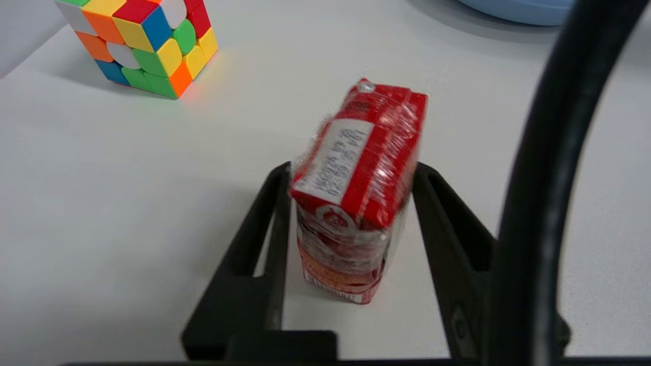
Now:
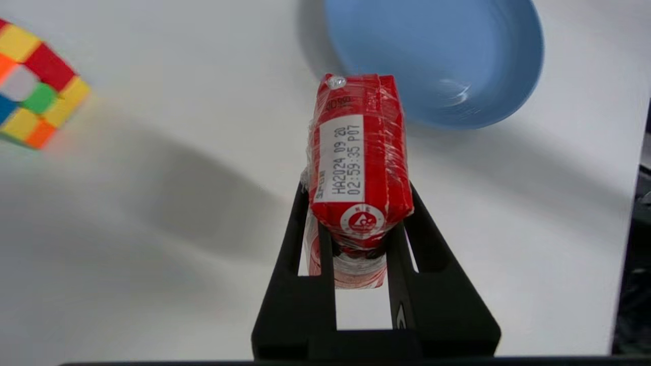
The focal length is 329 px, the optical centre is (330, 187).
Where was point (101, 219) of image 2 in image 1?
[245, 148]
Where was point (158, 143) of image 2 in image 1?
[288, 78]
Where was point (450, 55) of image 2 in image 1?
out of view
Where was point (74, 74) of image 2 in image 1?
[209, 24]
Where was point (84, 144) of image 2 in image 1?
[218, 89]
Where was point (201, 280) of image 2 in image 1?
hidden
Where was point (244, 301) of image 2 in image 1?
hidden
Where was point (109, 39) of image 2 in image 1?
[227, 14]
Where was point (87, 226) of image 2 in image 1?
[232, 155]
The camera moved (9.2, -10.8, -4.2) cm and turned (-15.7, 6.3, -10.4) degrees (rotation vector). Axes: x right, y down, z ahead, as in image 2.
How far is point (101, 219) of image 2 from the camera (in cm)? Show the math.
In image 1: (245, 148)
Lens distortion: small
Corrected for the turn = (245, 148) rotated by (15.7, -6.3, 10.4) degrees = (215, 27)
Shift in y = 27 − 219 = -192 px
Pixels from centre = 27 − 187 = -160 px
Depth = (focal length × move down − pixels from centre × move ahead) ÷ shift = (329 × (-10.8) − (-160) × (-4.2)) ÷ (-192) = (-3553.2 − 672) ÷ (-192) = -4225.2 ÷ (-192) = 22.0 cm
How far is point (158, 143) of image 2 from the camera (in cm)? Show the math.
In image 1: (288, 78)
Lens distortion: small
Corrected for the turn = (288, 78) rotated by (15.7, -6.3, 10.4) degrees = (275, -49)
Shift in y = -49 − 143 = -192 px
Pixels from centre = -49 − 187 = -236 px
Depth = (focal length × move down − pixels from centre × move ahead) ÷ shift = (329 × (-10.8) − (-236) × (-4.2)) ÷ (-192) = (-3553.2 − 991.2) ÷ (-192) = -4544.4 ÷ (-192) = 23.7 cm
